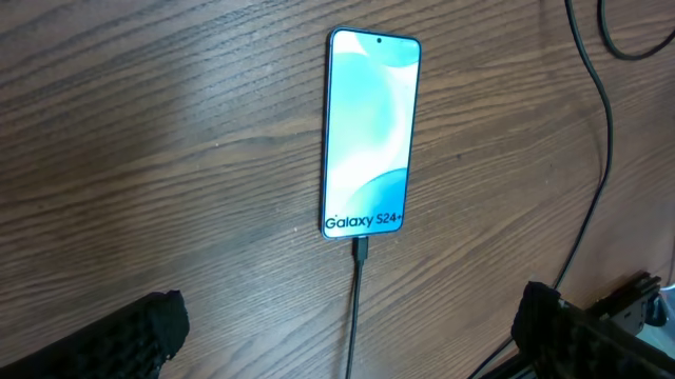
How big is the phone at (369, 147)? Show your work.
Real span ≈ 15.7 cm
Edges: (365, 234), (375, 32)
Apparent span = √((375 - 365)² + (234 - 32)²) = 202 px
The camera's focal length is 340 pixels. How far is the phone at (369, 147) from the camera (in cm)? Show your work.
Distance from the camera = focal length × real span / apparent span = 340 × 15.7 / 202 = 26.4 cm
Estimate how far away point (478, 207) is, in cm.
34.4
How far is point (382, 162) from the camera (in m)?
0.28
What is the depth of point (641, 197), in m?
0.46
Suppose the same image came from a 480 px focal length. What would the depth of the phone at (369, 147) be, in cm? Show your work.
Distance from the camera = focal length × real span / apparent span = 480 × 15.7 / 202 = 37.3 cm
